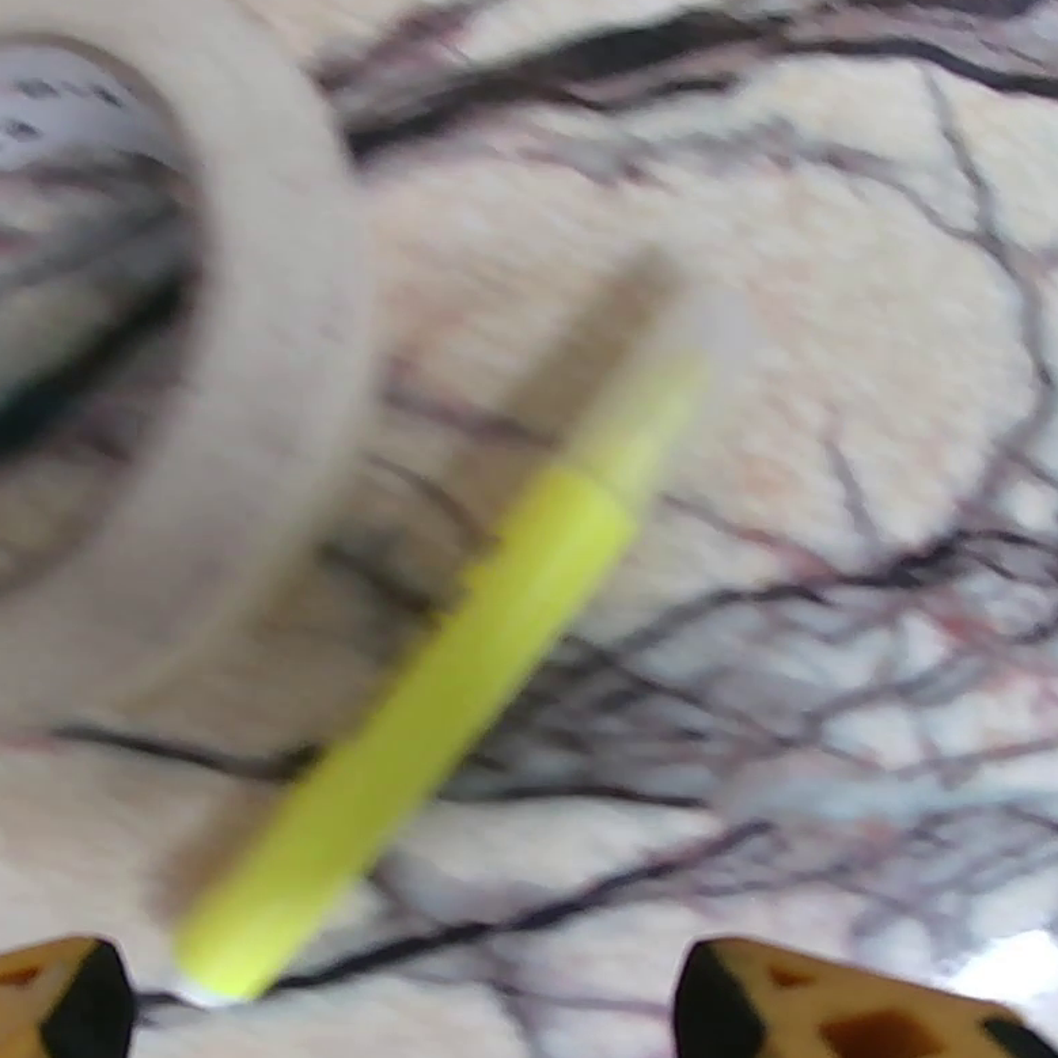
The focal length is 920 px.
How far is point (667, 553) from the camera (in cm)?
13.3
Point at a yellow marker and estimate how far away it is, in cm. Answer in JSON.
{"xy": [444, 672], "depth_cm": 12.3}
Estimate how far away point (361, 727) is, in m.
0.127
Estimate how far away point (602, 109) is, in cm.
13.6
